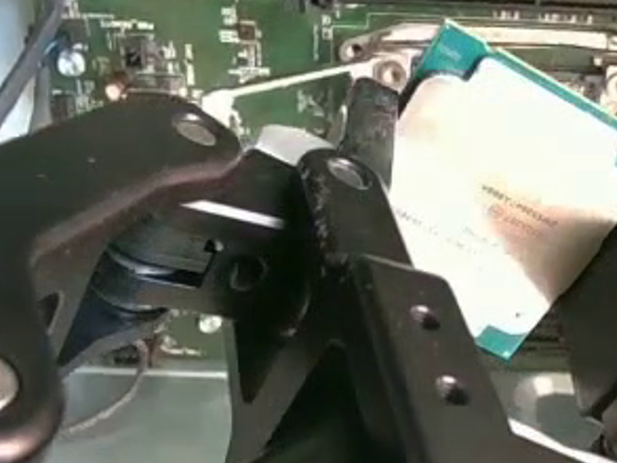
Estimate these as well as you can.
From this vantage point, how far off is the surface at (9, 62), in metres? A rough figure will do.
Somewhere near 0.29 metres.
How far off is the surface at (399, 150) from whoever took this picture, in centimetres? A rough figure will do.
Roughly 14 centimetres.
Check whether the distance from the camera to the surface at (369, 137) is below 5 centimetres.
no
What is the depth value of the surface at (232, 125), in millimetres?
Maybe 277 millimetres.
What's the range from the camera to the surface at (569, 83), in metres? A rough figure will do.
Somewhere near 0.25 metres.
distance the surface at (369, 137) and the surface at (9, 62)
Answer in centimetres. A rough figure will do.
About 20 centimetres.
